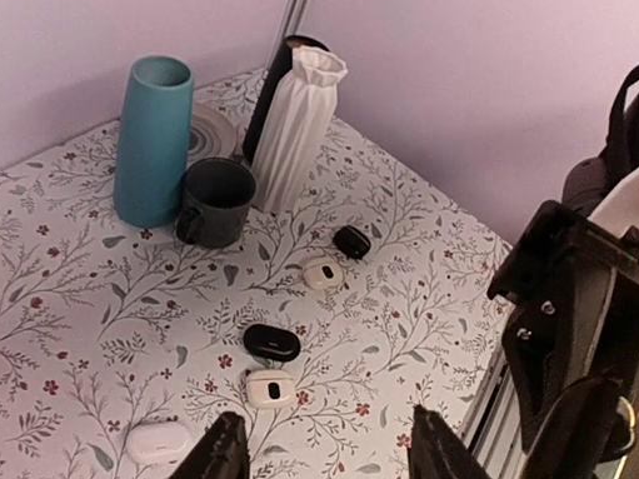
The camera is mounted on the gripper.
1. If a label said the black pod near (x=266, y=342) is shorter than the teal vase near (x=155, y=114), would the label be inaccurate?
No.
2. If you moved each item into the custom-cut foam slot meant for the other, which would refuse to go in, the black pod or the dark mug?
The dark mug.
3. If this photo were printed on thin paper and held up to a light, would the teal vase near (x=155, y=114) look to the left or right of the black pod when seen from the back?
Right.
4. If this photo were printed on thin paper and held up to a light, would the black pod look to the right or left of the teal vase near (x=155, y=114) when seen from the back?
Left.
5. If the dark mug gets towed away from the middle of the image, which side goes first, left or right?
Left.
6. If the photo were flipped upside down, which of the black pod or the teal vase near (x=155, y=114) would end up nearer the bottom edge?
The teal vase.
